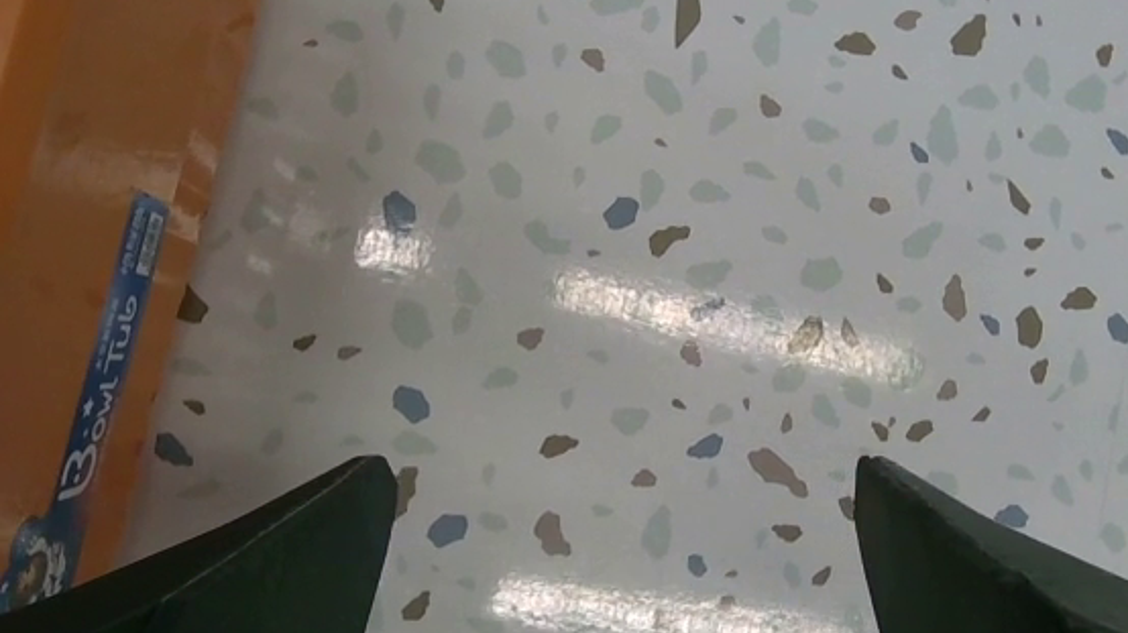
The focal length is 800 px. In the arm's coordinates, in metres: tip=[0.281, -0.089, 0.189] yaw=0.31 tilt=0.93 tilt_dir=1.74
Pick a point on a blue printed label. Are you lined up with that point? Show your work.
Blue printed label: at (43, 554)
Where the gripper would land if it went straight down: (553, 434)
Gap right in the image: about -0.138 m
Gap up in the image: about -0.027 m
Image right, in the arm's axes = (cos(yaw), sin(yaw)) = (cos(0.31), sin(0.31)) = (0.952, 0.305)
Image up, in the arm's axes = (-sin(yaw), cos(yaw)) = (-0.305, 0.952)
Move = gap right * image right + gap up * image up = -0.138 * (0.952, 0.305) + (-0.027) * (-0.305, 0.952) = (-0.123, -0.068) m
New position = tip + move = (0.281, -0.089) + (-0.123, -0.068) = (0.158, -0.157) m
Length of the move = sqrt((-0.123)^2 + (-0.068)^2) = 0.141 m
Lined up (within 0.02 m)? 0.141 >= 0.02, so no
